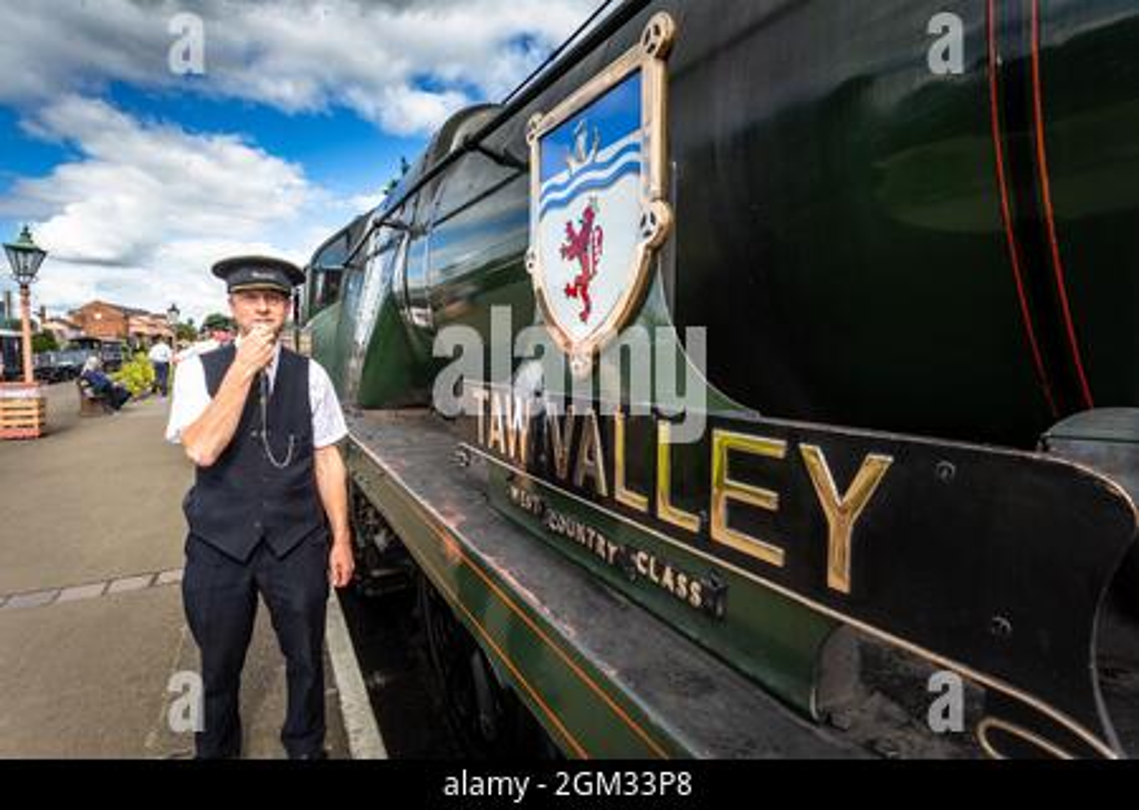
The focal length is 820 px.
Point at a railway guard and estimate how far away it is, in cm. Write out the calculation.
Position in the image: (259, 504)
Endpoints: (259, 256), (294, 758)
Size in the image = √((294 − 259)² + (758 − 256)²) = 503 px
Real size ≈ 153.4 cm
Depth = focal length × real size ÷ size in the image = 820 × 153.4 ÷ 503 = 250.1 cm
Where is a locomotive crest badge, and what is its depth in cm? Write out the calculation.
Position in the image: (601, 198)
Endpoints: (573, 368), (654, 16)
Size in the image = √((654 − 573)² + (368 − 16)²) = 361 px
Real size ≈ 79.0 cm
Depth = focal length × real size ÷ size in the image = 820 × 79.0 ÷ 361 = 179.4 cm
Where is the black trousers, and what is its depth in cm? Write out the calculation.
Position in the image: (234, 634)
Endpoints: (256, 548), (289, 755)
Size in the image = √((289 − 256)² + (755 − 548)²) = 210 px
Real size ≈ 65.9 cm
Depth = focal length × real size ÷ size in the image = 820 × 65.9 ÷ 210 = 257.3 cm
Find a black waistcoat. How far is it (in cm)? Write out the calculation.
Position in the image: (251, 474)
Endpoints: (244, 560), (282, 348)
Size in the image = √((282 − 244)² + (560 − 348)²) = 215 px
Real size ≈ 65.1 cm
Depth = focal length × real size ÷ size in the image = 820 × 65.1 ÷ 215 = 248.3 cm
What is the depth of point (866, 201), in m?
1.377
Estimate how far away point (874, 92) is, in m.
1.337
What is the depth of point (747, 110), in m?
1.544
